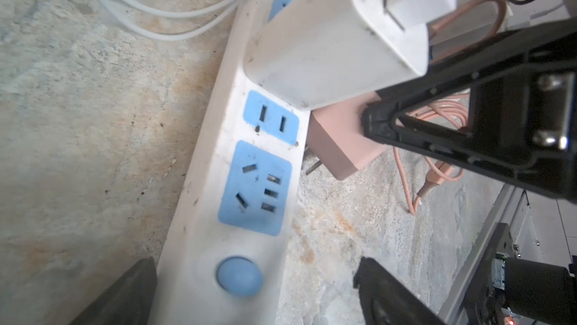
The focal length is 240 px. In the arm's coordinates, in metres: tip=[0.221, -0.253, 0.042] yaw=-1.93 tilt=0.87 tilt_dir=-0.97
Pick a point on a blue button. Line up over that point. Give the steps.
Blue button: pixel (238, 274)
Where the gripper would land: (255, 271)
Offset right in the image ≈ -0.009 m
Offset up in the image ≈ 0.001 m
Image right, in the arm's axes = (cos(yaw), sin(yaw)) = (cos(-1.93), sin(-1.93)) = (-0.352, -0.936)
Image up, in the arm's axes = (-sin(yaw), cos(yaw)) = (0.936, -0.352)
Move = offset right × image right + offset up × image up = -0.009 × (-0.352, -0.936) + 0.001 × (0.936, -0.352) = (0.004, 0.008) m
Target = tip + move = (0.221, -0.253) + (0.004, 0.008) = (0.225, -0.245) m
Distance to move = √(0.004² + 0.008²) = 0.009 m
Lined up before the move (within 0.02 m)? 0.009 < 0.02, so yes
